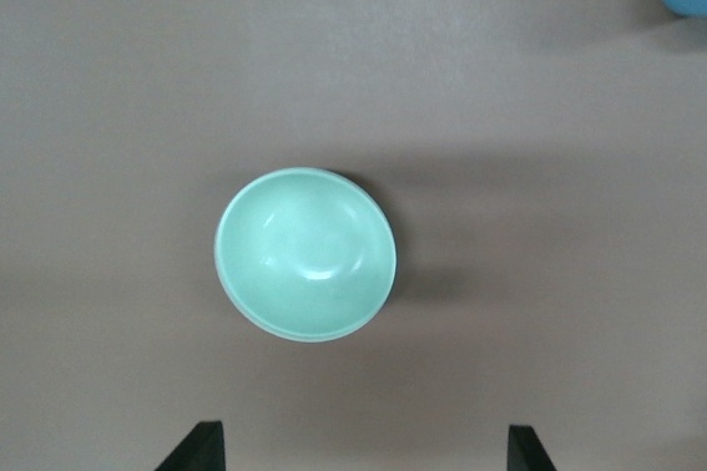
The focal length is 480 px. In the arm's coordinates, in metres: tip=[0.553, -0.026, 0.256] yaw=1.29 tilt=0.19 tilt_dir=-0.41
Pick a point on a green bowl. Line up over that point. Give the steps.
Green bowl: pixel (306, 248)
Spot straight below the gripper: (391, 254)
Gap right in the picture ≈ -0.073 m
Gap up in the picture ≈ -0.004 m
Picture right, in the arm's axes = (cos(yaw), sin(yaw)) = (cos(1.29), sin(1.29)) = (0.277, 0.961)
Picture up, in the arm's axes = (-sin(yaw), cos(yaw)) = (-0.961, 0.277)
Move = gap right · picture right + gap up · picture up = -0.073 · (0.277, 0.961) + (-0.004) · (-0.961, 0.277) = (-0.016, -0.071) m
Goal = tip + move = (0.553, -0.026) + (-0.016, -0.071) = (0.537, -0.097) m
Length of the move = √((-0.016)² + (-0.071)²) = 0.073 m
Lined up already (within 0.02 m)? 0.073 ≥ 0.02, so no
